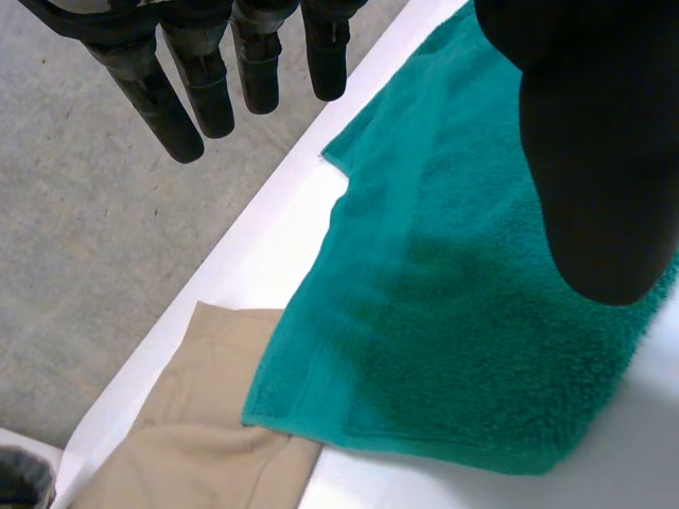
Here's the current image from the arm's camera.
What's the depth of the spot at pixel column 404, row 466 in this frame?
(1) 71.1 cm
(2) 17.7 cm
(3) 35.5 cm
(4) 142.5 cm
(2) 17.7 cm
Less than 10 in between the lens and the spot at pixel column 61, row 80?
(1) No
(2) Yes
(1) No
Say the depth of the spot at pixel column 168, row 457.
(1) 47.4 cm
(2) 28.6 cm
(2) 28.6 cm
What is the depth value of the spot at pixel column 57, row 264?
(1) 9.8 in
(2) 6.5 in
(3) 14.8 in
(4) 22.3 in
(4) 22.3 in
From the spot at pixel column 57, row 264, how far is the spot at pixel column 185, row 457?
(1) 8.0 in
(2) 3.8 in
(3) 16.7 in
(3) 16.7 in
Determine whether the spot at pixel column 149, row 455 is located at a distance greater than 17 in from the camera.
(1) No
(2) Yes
(1) No
